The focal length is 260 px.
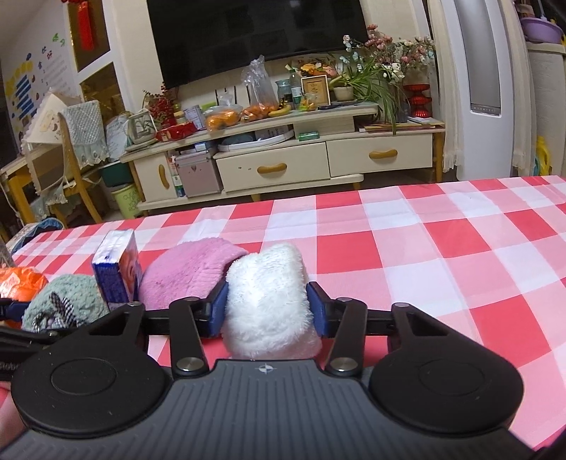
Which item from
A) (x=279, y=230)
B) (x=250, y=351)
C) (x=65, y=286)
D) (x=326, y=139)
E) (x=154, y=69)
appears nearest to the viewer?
(x=250, y=351)

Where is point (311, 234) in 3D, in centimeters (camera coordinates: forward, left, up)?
(25.4, -3.8, -1.2)

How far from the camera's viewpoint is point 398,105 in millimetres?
1091

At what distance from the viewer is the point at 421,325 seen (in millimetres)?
71

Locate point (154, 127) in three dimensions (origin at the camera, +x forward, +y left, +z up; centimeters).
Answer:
(136.9, 69.8, 55.6)

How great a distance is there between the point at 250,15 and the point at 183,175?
97.0cm

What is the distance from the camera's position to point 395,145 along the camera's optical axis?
1.102m

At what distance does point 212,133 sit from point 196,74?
1.475ft

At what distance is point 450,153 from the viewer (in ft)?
3.400

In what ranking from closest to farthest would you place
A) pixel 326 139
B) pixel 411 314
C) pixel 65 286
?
pixel 411 314 < pixel 65 286 < pixel 326 139

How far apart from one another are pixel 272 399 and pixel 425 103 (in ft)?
5.001

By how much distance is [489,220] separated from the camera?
0.649 feet

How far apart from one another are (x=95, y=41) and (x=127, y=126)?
2.666 ft

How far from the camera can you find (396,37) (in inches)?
41.47

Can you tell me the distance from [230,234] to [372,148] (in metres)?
1.049

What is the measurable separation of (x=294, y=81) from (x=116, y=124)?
1.227m

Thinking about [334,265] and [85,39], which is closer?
[334,265]

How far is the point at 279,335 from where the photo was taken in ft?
0.324

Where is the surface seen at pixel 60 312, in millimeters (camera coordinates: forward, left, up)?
(133, 152, -66)

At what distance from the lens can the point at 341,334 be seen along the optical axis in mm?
69

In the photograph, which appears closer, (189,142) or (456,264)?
(456,264)

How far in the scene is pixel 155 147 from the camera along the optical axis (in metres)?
1.290

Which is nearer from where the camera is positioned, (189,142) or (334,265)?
(334,265)
